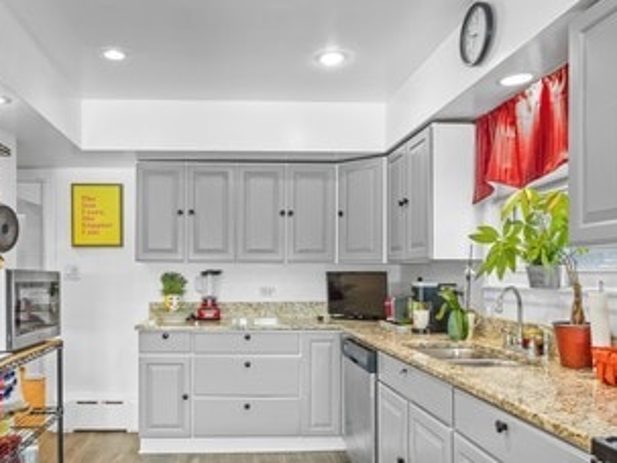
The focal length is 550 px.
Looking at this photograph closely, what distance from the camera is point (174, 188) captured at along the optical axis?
4.30 metres

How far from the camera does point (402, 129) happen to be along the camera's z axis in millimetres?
3867

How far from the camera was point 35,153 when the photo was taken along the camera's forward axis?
3.99 m

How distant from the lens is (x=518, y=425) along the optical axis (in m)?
1.65

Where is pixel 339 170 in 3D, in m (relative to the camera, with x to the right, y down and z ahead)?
(0.21, -0.47, 4.53)

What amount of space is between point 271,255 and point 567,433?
312 cm

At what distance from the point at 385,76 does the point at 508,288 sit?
1.53 metres

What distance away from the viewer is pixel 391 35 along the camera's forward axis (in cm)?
310

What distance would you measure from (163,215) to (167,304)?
29.5 inches

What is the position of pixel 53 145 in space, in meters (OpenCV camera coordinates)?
(-1.79, -0.59, 3.75)

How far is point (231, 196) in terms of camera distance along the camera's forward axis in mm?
4353

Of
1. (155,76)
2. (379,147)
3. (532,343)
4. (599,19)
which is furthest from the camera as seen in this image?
(379,147)

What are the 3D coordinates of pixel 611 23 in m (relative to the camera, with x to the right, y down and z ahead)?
(0.92, -0.63, 1.90)

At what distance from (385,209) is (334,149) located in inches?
22.7

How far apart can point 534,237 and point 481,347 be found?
85 cm

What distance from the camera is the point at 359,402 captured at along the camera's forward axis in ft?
11.1

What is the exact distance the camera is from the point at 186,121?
403 centimetres

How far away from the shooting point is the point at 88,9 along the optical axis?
2.64 m

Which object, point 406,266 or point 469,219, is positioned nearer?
point 469,219

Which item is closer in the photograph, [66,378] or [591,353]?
[591,353]

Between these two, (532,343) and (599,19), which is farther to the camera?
(532,343)

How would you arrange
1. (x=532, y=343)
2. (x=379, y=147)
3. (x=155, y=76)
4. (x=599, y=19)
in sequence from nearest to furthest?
1. (x=599, y=19)
2. (x=532, y=343)
3. (x=155, y=76)
4. (x=379, y=147)

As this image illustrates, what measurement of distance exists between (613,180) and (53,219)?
4.03 m
